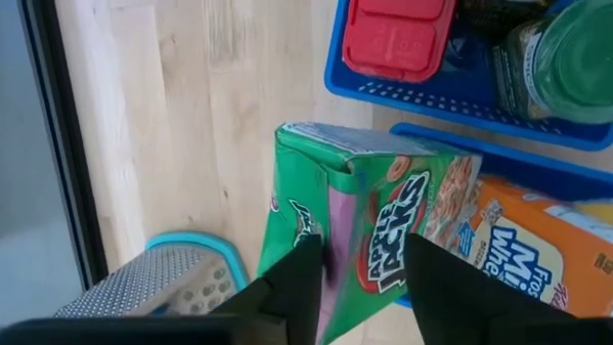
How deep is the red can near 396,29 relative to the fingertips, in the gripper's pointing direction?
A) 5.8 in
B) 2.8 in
B
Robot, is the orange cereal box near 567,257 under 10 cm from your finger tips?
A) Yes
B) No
A
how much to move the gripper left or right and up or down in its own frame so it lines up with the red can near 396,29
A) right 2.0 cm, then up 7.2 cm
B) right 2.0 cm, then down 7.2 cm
A
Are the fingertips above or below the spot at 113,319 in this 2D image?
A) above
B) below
A
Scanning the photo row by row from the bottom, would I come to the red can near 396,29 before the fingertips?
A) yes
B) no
B
